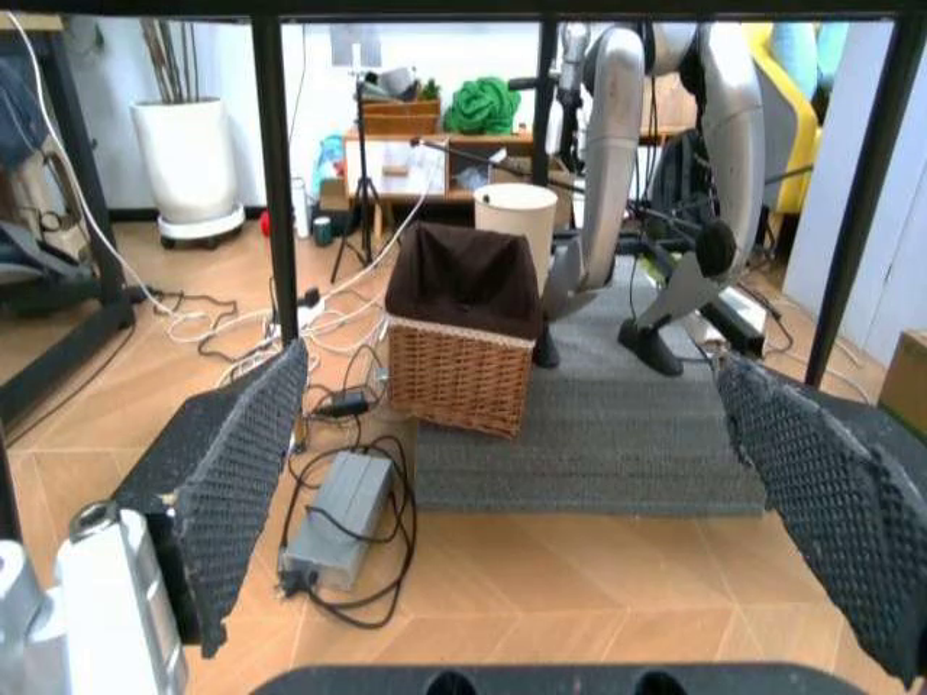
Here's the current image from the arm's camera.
Camera-to-wicker basket located at <461, 377> range?
Answer:
97.9cm.
What would the wicker basket located at <461, 377> measure tip to tip?
Answer:
28.7cm.
